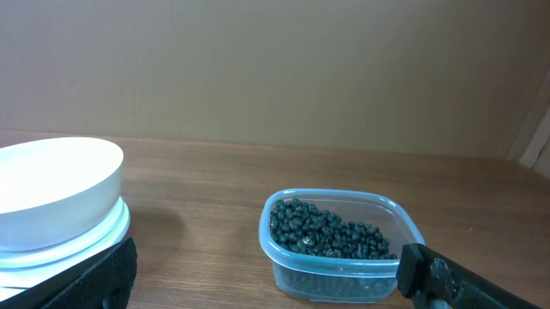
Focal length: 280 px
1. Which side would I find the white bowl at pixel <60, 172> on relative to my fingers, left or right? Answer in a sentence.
Relative to my fingers, the white bowl at pixel <60, 172> is on my left.
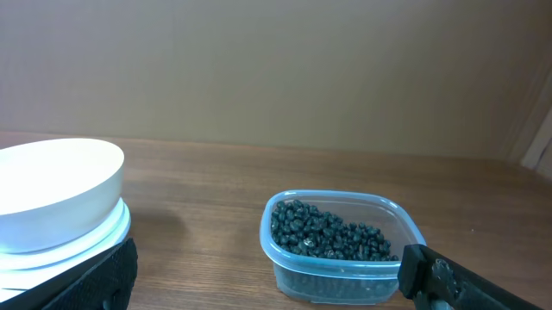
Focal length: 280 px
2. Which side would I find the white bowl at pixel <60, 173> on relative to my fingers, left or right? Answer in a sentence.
Relative to my fingers, the white bowl at pixel <60, 173> is on my left.
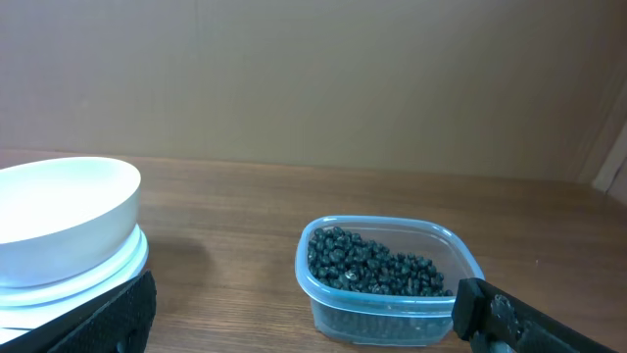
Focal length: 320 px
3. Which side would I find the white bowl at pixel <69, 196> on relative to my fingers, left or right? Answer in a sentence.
Relative to my fingers, the white bowl at pixel <69, 196> is on my left.
